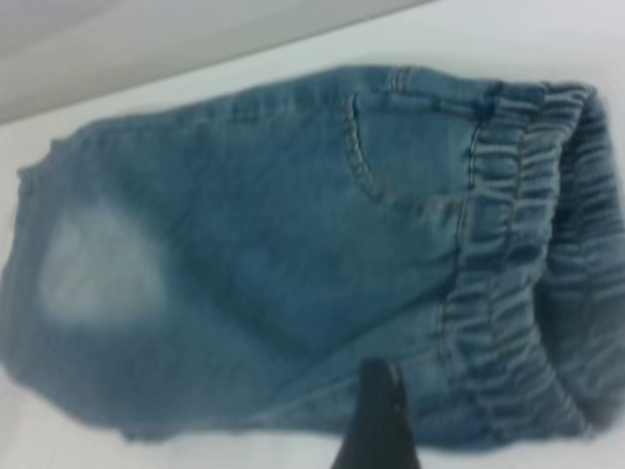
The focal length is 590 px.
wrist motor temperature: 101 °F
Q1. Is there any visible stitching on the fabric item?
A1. Yes, there is.

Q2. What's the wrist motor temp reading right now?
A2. The wrist motor temperature reads 101 °F.

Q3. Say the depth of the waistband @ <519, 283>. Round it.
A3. Approximately 25 cm

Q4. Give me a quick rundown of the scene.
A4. A blue denim garment with a gathered elastic waistband and a curved pocket seam lies on a white surface. A dark, blurry gripper tip pokes in from the bottom edge, and there's a grayish area in the top left corner.

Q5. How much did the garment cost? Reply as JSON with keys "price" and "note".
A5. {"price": null, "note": "can't tell the price from the photo"}

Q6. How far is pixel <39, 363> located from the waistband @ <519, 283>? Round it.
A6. Approximately 38 cm

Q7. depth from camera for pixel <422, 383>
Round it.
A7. Approximately 27 cm

